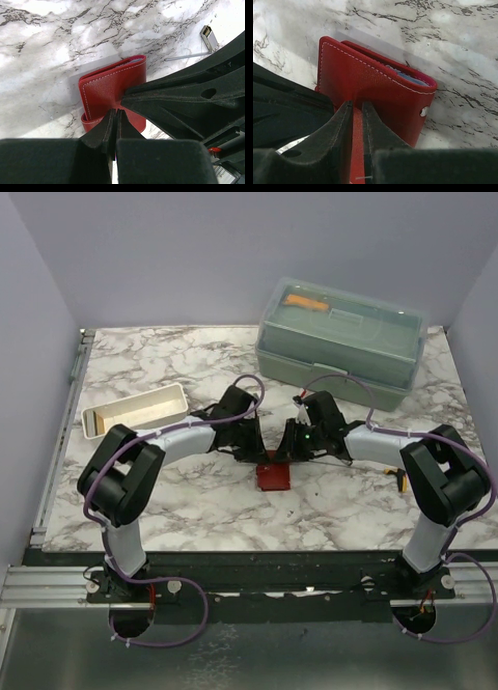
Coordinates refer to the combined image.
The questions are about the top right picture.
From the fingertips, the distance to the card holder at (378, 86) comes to 2.1 cm.
